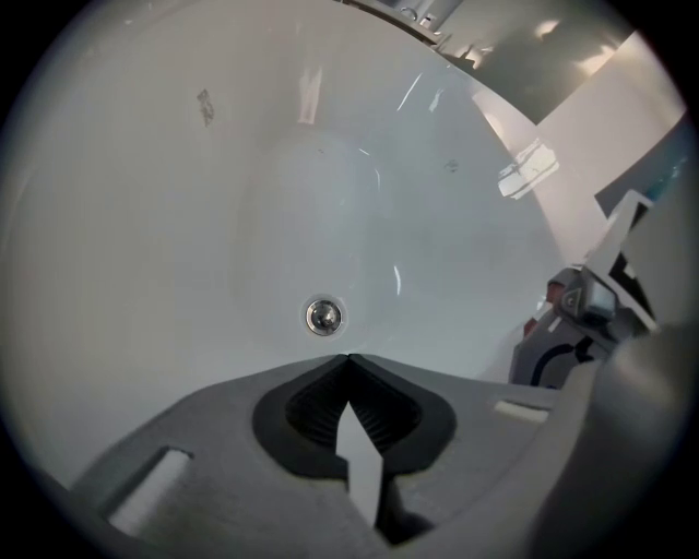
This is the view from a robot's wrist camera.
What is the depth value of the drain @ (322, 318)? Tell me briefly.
From the viewpoint of this photo, the drain @ (322, 318) is 22.3 centimetres away.
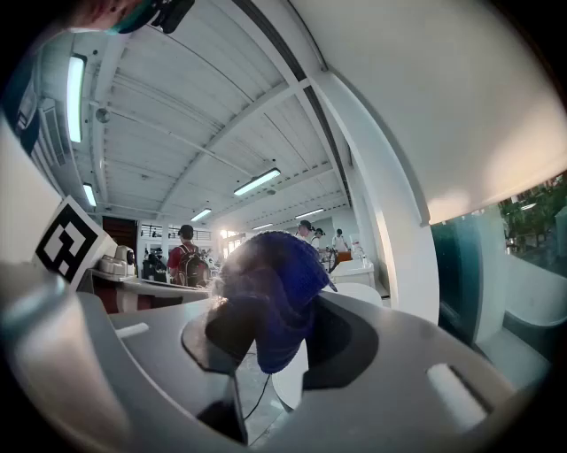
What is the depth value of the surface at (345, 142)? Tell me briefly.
From the viewpoint of this photo, the surface at (345, 142) is 181.7 centimetres away.
